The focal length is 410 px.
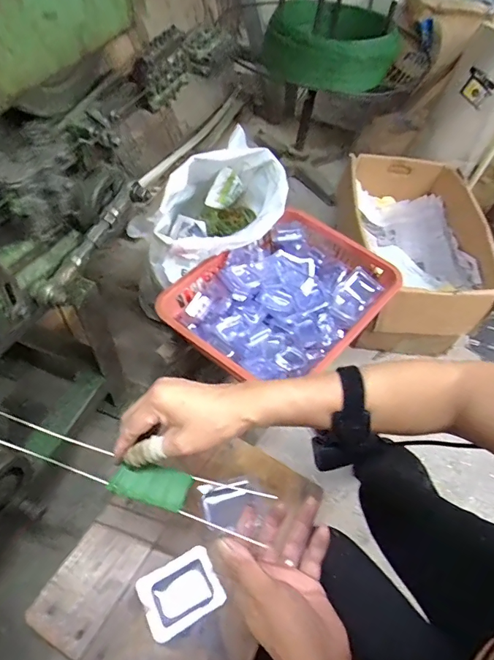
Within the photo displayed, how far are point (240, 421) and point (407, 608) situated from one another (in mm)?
413

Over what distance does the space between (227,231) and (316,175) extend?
40.31 inches

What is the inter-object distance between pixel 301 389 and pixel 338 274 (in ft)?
2.388

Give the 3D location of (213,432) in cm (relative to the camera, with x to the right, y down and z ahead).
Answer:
(-2.8, 8.7, 35.2)

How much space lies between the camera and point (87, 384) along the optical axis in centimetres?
93.8

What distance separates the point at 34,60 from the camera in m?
0.523

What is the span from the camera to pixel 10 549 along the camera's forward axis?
87.4 cm

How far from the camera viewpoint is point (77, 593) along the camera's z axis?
0.490 meters

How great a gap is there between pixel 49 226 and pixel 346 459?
0.498m

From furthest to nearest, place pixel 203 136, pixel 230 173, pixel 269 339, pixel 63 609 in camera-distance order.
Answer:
pixel 203 136
pixel 230 173
pixel 269 339
pixel 63 609

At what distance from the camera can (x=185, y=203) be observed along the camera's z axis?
1.109 meters

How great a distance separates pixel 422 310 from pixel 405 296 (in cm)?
7.1

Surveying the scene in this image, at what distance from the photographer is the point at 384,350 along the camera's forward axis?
1332 millimetres

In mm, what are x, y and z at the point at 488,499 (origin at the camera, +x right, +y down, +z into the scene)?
(630, 442, 1075)

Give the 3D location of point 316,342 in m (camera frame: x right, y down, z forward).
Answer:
(0.170, 0.029, 1.004)

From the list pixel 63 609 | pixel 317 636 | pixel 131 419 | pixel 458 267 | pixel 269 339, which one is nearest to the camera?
pixel 317 636

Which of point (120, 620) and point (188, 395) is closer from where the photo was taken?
point (188, 395)

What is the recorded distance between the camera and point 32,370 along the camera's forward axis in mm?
1148

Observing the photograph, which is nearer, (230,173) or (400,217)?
(230,173)

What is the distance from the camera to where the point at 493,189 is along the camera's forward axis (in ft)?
5.836

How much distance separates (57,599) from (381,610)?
418 millimetres

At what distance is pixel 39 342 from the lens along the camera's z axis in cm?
102.5

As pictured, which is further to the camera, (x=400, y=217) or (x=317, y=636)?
(x=400, y=217)
